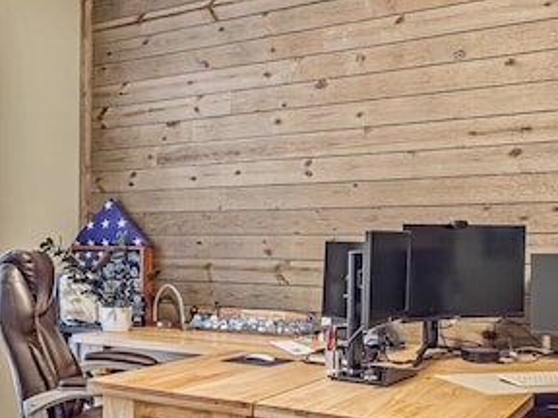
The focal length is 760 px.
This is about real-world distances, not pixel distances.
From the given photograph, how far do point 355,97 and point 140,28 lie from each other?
1464 millimetres

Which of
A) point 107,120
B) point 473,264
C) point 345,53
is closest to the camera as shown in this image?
point 473,264

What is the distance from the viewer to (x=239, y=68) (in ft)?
13.8

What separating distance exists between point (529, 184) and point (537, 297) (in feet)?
1.77

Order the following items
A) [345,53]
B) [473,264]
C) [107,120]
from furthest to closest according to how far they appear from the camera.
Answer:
1. [107,120]
2. [345,53]
3. [473,264]

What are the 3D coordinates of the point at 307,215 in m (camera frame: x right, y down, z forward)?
(0.14, 0.04, 3.97)

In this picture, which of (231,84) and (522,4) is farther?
(231,84)

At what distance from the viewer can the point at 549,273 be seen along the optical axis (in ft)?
10.4

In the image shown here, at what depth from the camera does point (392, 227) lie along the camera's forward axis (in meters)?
3.72

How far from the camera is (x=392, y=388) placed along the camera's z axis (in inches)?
98.8

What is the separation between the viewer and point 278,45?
13.4 feet

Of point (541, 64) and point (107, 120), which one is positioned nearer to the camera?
point (541, 64)

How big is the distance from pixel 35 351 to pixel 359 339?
1.27 metres

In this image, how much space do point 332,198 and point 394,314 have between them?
1.13 metres

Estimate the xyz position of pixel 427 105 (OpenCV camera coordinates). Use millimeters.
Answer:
(679, -480, 3686)

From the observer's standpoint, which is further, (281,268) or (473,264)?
(281,268)

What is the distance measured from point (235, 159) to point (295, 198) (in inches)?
17.0

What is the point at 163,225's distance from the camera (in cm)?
440

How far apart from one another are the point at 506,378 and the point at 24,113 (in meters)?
2.94

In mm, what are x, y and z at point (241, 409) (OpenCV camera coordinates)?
(-114, 598, 2236)

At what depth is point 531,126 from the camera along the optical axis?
11.4 feet

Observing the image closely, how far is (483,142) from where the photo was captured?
356 cm

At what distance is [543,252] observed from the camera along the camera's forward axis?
134 inches
